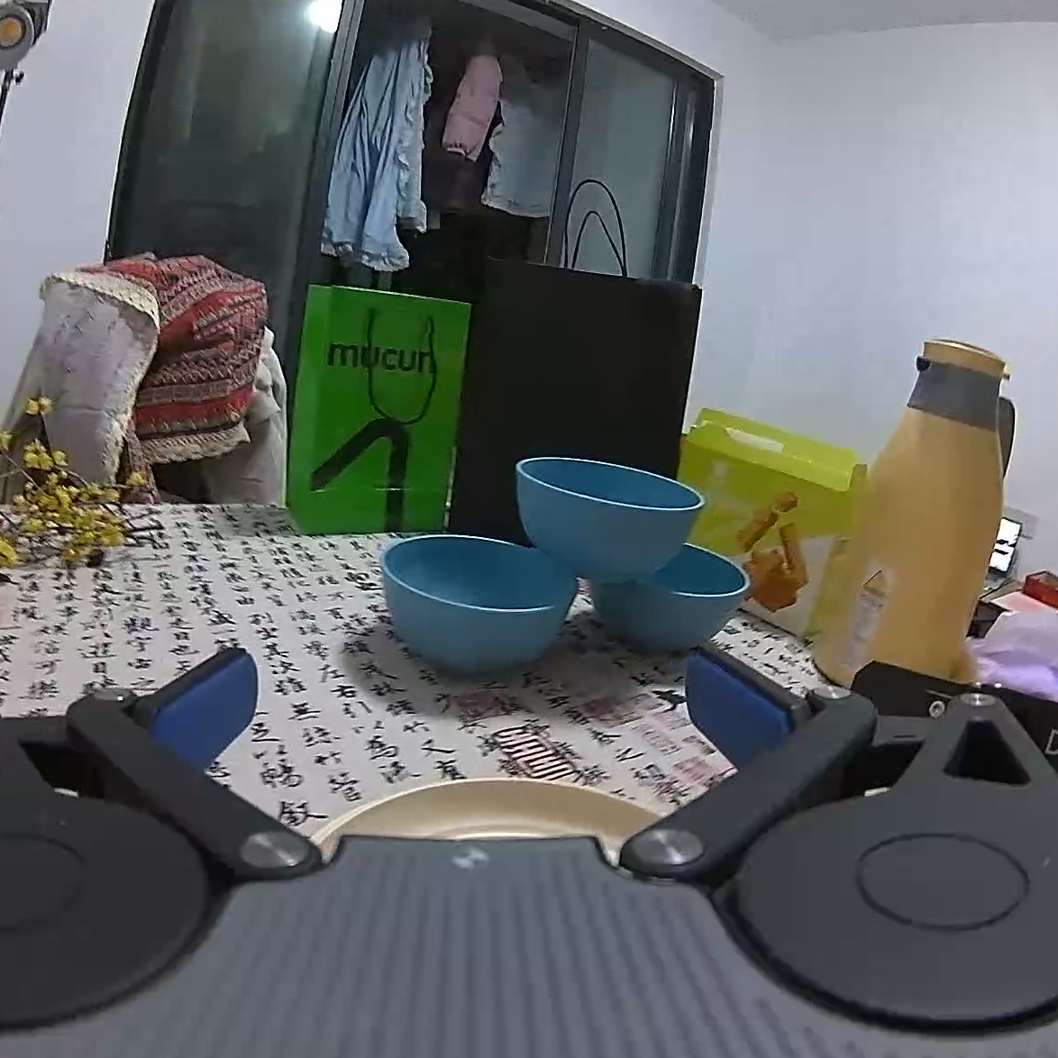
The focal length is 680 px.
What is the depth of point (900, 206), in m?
2.264
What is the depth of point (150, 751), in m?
0.076
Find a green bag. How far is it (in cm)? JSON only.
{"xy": [377, 409], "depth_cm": 73.5}
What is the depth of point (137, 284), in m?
1.067
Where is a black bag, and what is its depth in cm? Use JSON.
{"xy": [575, 400], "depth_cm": 76.6}
